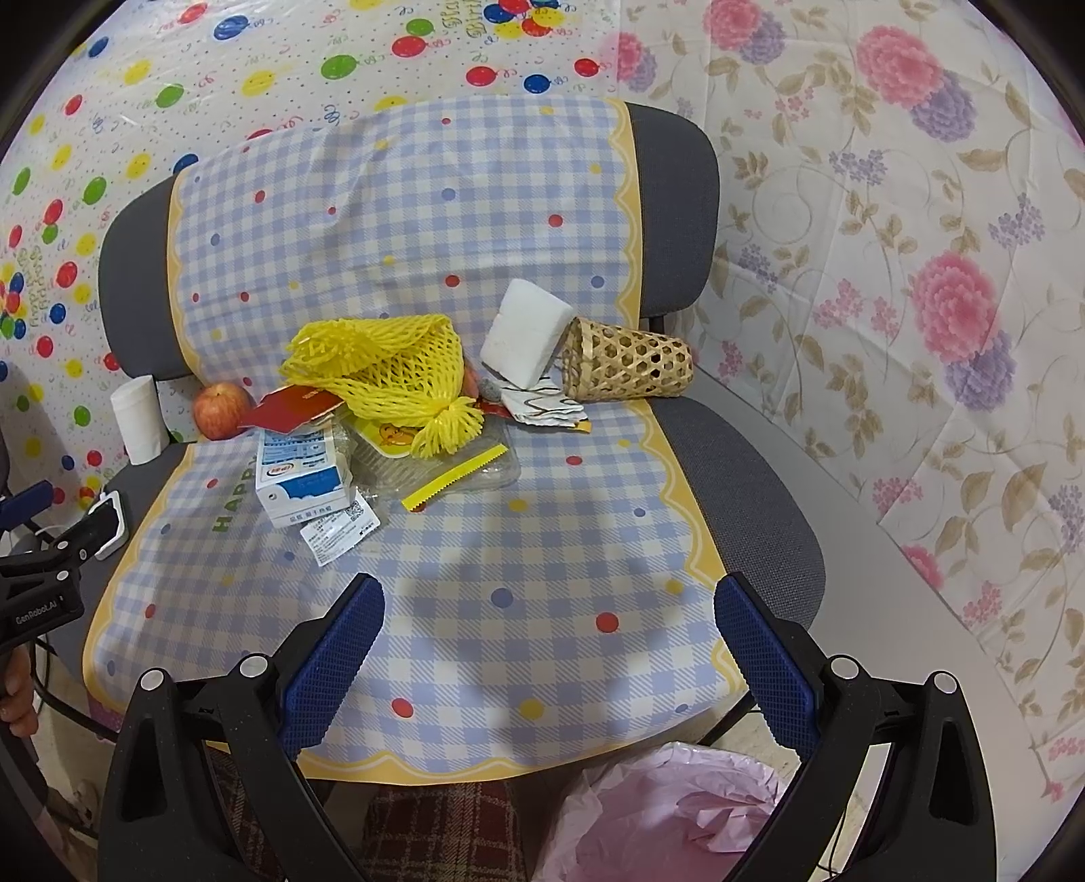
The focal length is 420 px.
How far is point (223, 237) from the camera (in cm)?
31.4
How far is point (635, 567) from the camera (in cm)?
29.7
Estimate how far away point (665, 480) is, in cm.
36.7
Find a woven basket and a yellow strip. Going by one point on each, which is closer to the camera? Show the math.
Woven basket: at (608, 362), depth ≈ 41.1 cm
Yellow strip: at (495, 451), depth ≈ 35.2 cm
Depths: 35.2 < 41.1
Answer: yellow strip
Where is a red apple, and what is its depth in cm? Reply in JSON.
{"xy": [220, 408], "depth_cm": 39.1}
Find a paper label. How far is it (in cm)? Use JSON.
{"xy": [329, 537], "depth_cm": 28.6}
